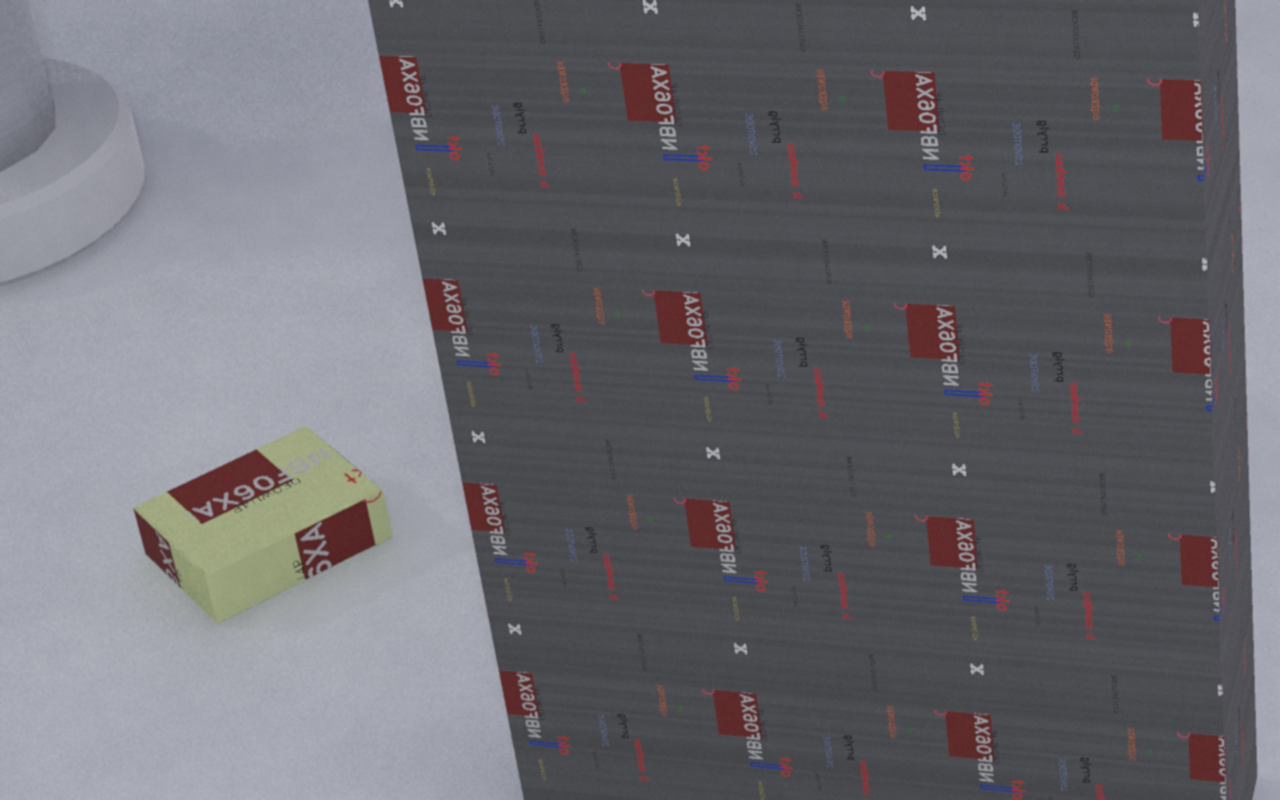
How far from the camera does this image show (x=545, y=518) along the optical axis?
91.0 cm

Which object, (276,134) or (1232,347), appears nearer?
(1232,347)

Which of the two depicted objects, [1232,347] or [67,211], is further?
[67,211]

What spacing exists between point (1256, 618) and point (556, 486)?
10.02 inches

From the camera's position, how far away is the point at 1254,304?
1173 millimetres

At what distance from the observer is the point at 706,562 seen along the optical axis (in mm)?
902

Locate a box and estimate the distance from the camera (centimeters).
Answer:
(262, 523), 110.1 centimeters

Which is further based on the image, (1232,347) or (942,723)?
(942,723)

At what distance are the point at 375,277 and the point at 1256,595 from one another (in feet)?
1.292

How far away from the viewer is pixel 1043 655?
887mm

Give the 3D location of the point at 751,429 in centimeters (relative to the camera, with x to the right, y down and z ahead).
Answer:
(3.0, 0.8, 87.1)

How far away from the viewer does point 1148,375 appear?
2.704 ft

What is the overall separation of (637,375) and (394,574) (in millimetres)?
255

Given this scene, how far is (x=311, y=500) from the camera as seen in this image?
1.109m

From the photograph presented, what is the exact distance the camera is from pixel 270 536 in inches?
43.08

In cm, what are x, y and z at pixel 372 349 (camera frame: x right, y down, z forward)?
(-10.1, -1.9, 122.4)

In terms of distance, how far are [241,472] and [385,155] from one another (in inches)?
10.01

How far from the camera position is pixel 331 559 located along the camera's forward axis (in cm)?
110.9
